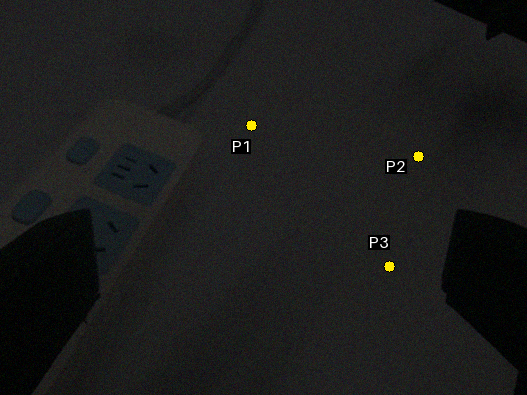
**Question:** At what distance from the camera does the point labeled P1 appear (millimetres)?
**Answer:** 280

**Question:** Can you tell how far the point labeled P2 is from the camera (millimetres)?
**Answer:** 304

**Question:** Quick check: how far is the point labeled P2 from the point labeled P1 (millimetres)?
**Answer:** 142

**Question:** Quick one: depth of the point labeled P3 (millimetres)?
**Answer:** 234

